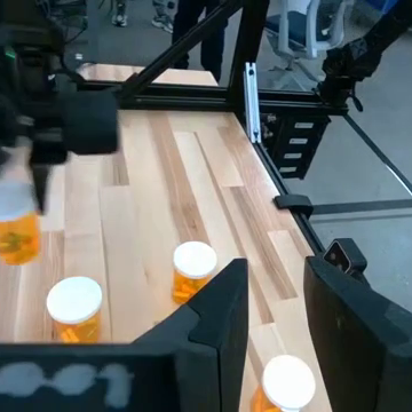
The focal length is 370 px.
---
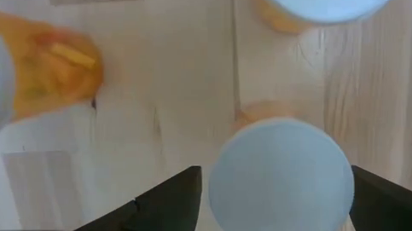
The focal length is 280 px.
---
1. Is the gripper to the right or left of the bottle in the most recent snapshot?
Right
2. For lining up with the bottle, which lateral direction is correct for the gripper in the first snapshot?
Right
